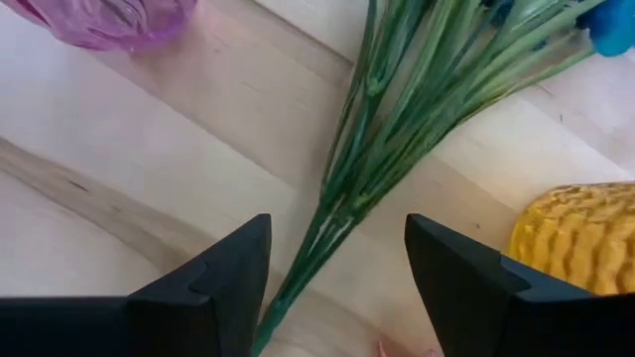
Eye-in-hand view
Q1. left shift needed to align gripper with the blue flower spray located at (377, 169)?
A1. no

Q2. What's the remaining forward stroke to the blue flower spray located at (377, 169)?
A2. Approximately 0.027 metres.

